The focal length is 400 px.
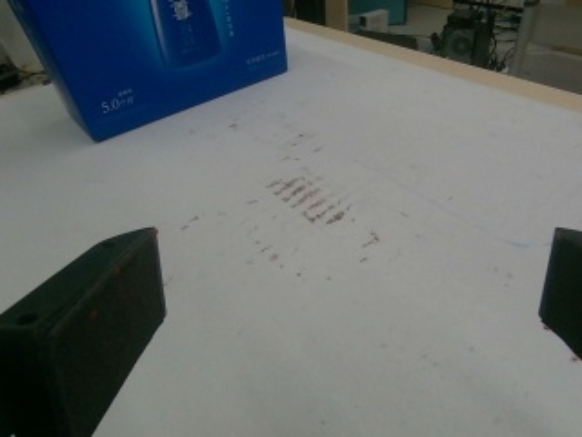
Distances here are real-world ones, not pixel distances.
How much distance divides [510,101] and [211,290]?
0.366m

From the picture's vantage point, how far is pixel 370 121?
42.4cm

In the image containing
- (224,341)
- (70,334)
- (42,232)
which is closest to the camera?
(70,334)

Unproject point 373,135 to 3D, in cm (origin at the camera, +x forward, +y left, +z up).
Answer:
(40.3, -8.6, 8.5)

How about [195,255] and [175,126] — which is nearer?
[195,255]

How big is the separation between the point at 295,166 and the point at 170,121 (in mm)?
187

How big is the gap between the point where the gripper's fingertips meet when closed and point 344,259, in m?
0.177

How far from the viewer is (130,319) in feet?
0.266

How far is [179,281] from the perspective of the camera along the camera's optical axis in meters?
0.289

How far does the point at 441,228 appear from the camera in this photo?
0.295 metres

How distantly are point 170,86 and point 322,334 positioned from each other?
355mm

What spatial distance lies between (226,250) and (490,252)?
19.4 centimetres

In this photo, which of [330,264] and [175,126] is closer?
[330,264]

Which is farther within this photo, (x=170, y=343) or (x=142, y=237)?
(x=170, y=343)

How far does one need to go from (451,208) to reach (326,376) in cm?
16.9

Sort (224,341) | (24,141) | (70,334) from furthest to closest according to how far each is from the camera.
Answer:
1. (24,141)
2. (224,341)
3. (70,334)

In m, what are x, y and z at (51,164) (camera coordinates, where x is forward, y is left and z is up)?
(0.437, 0.256, 0.058)

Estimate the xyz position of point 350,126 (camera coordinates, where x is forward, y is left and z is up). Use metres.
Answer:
(0.421, -0.064, 0.098)

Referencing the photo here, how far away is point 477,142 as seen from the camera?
0.370 metres

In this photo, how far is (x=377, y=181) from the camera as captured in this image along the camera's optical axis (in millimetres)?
347

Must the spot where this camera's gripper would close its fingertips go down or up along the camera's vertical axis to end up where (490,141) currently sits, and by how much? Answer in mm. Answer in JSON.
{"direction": "up", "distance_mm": 83}

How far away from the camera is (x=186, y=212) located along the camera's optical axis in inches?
13.60

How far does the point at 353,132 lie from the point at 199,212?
18.1 cm

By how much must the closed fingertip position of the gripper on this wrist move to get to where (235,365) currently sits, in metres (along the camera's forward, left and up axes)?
(0.126, 0.048, -0.079)

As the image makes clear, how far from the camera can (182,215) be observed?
34.2 cm

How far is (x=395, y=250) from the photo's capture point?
285mm

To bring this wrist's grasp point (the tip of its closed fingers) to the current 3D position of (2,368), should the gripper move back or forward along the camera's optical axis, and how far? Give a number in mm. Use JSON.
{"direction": "back", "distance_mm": 51}
